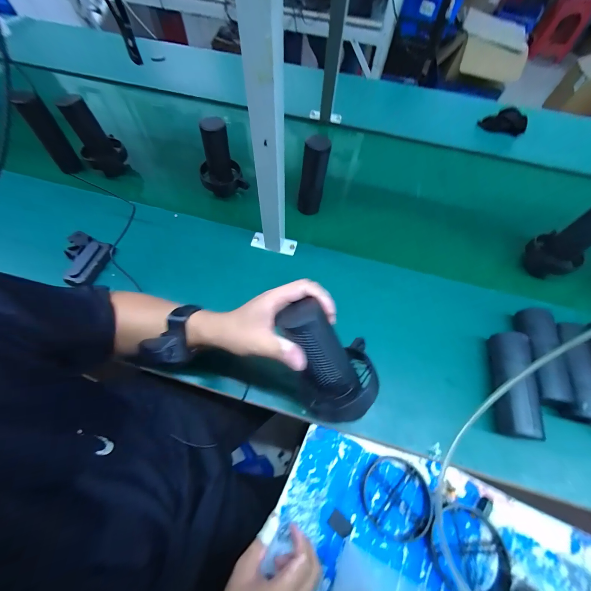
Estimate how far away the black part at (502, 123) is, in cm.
83.2
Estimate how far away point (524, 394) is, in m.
0.405
